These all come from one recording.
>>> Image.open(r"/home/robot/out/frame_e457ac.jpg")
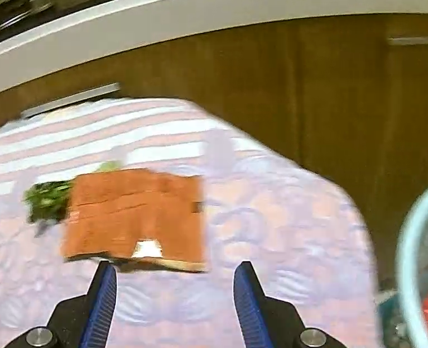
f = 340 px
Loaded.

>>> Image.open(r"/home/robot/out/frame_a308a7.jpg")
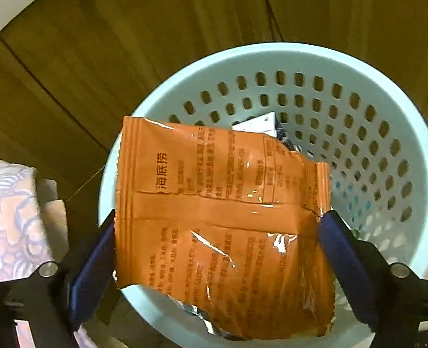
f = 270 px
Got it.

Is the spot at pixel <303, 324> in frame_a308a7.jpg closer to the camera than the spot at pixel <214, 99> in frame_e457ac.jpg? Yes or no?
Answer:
Yes.
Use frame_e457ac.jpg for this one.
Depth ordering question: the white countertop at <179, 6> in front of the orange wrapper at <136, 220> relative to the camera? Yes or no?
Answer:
No.
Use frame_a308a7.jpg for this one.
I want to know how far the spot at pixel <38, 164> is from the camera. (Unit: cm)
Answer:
Approximately 42.2 cm.
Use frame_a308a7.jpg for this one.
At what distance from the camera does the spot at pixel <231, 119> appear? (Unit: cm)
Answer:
Approximately 31.0 cm.
